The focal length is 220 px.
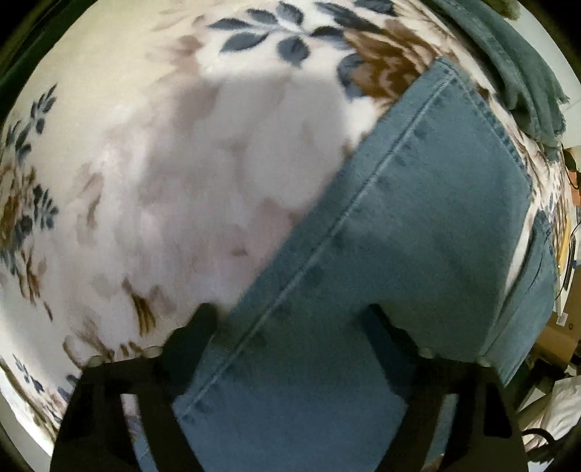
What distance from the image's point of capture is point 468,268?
0.285 ft

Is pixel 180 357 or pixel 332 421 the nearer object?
pixel 180 357

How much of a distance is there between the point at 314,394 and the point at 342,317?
4.8cm

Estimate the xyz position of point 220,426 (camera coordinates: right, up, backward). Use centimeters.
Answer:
(-4.8, -12.8, -11.4)

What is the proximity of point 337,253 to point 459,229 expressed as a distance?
6.9 centimetres

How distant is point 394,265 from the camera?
9.4 cm

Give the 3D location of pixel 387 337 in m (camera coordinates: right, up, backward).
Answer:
(0.039, -0.035, -0.075)

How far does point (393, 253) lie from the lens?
9.4 cm

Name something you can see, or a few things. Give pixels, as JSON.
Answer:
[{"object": "dark teal cloth", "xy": [519, 72]}, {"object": "cream floral blanket", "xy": [181, 182]}]

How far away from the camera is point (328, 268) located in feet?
0.343

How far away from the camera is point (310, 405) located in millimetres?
103

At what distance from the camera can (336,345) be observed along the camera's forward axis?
0.102 meters

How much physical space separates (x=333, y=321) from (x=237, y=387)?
2.71 inches

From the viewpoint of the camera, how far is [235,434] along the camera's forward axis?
113 mm

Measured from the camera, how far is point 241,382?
0.109m

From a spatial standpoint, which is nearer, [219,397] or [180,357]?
[180,357]

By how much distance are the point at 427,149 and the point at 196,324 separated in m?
0.153
